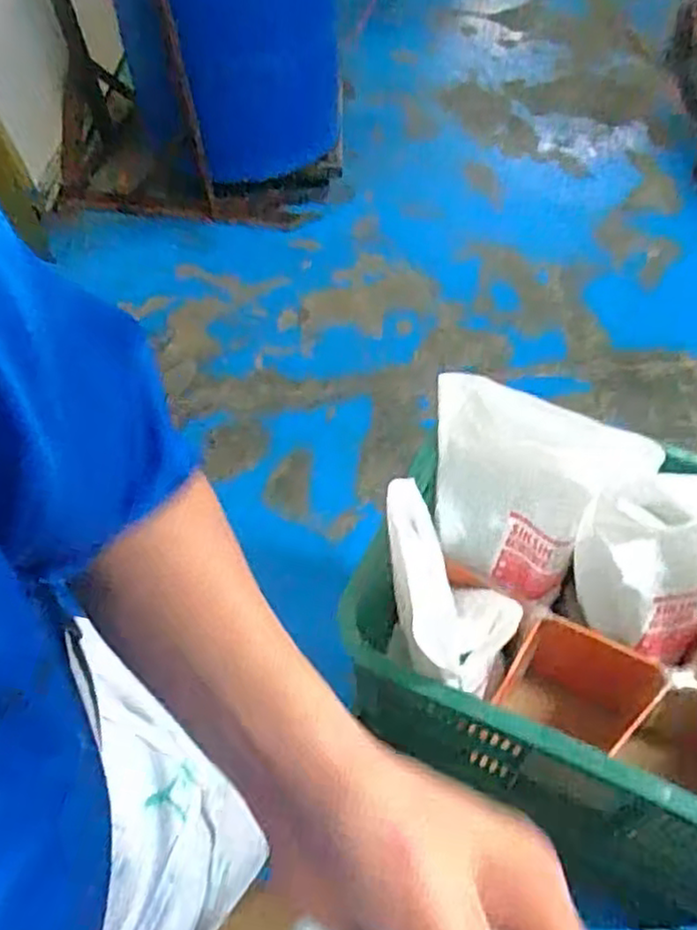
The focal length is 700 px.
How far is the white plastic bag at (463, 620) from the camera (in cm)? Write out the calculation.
Edges: (387, 493), (511, 640)
True size ≈ 17.0 cm
Size in pixels = √((511 - 387)² + (640 - 493)²) = 192 px
Depth = focal length · true size / size in pixels = 700 · 17.0 / 192 = 62.0 cm
